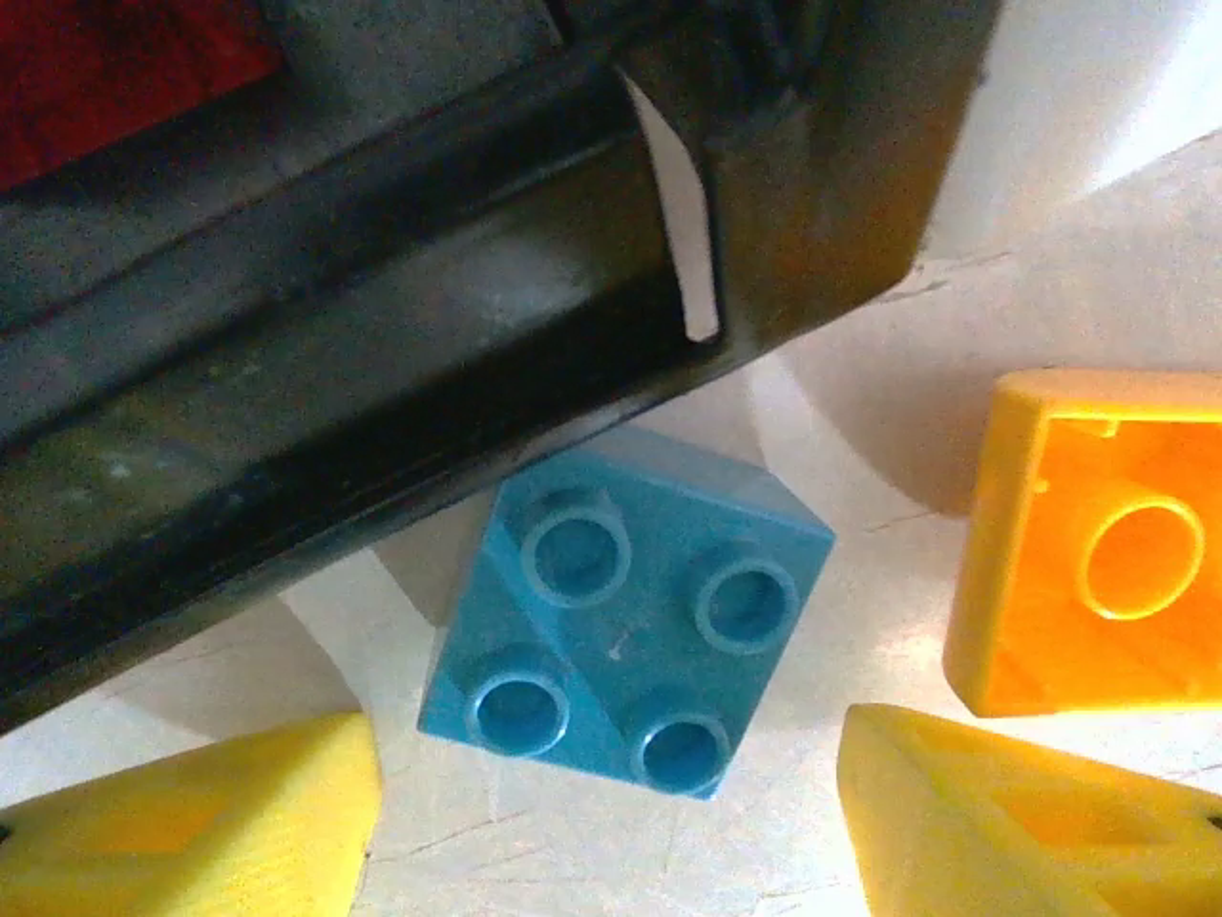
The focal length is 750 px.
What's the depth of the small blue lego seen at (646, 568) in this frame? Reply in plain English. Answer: The distance from the camera to the small blue lego seen at (646, 568) is 2.7 in.
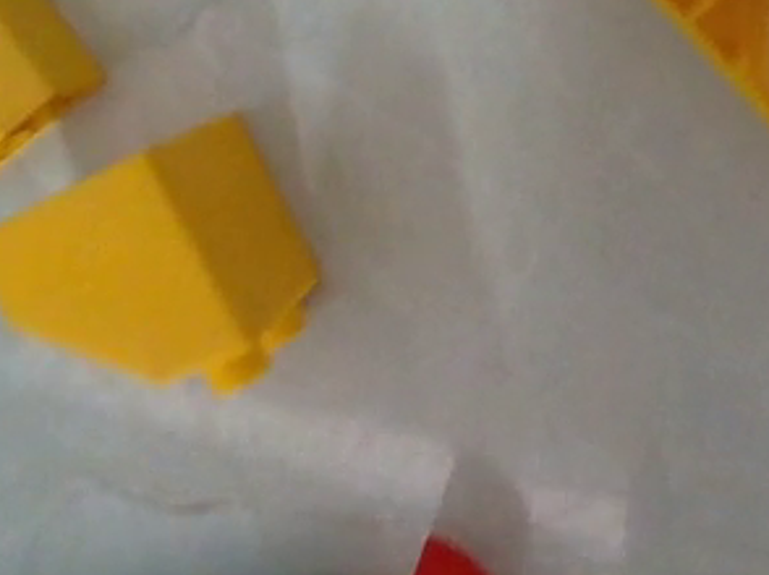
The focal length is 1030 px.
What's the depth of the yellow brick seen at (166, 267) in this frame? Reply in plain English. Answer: The distance from the camera to the yellow brick seen at (166, 267) is 5.2 in.
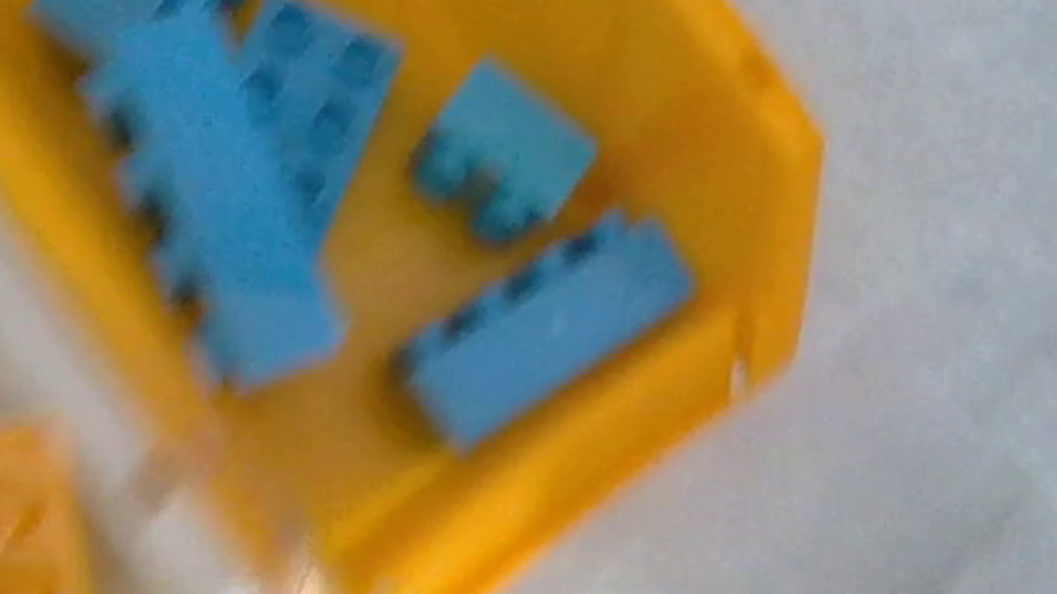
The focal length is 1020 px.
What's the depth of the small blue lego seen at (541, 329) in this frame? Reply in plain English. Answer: The distance from the camera to the small blue lego seen at (541, 329) is 8.1 in.
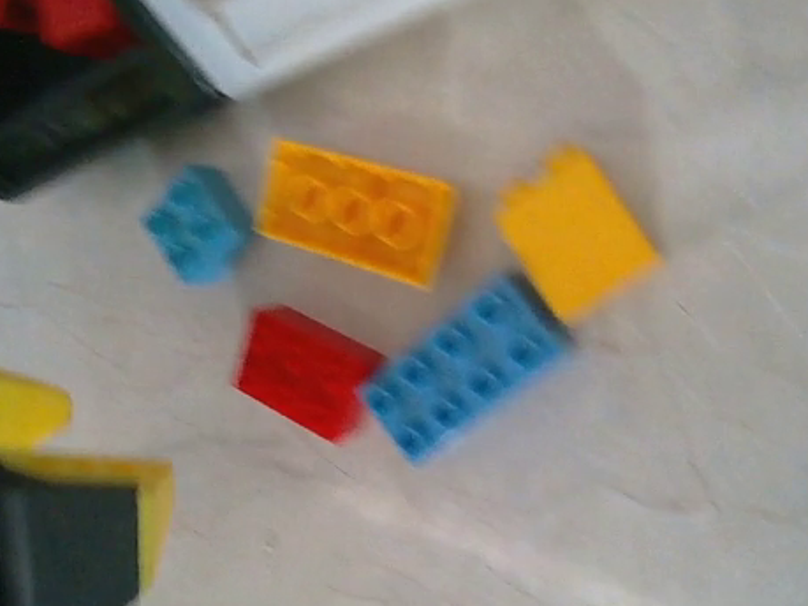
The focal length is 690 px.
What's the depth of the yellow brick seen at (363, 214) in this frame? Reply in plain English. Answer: The distance from the camera to the yellow brick seen at (363, 214) is 8.6 in.
